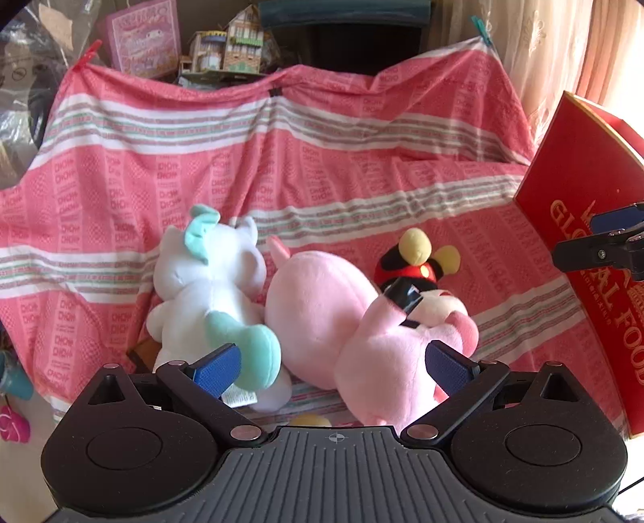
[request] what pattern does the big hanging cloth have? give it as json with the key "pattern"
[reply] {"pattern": "stripes"}
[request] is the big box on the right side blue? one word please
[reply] no
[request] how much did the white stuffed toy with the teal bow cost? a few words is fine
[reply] can't tell from the photo
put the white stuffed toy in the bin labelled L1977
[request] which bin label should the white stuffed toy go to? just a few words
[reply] bin L1977
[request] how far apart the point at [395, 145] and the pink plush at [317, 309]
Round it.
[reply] 48 centimeters.
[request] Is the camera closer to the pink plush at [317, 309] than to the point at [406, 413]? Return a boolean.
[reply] False
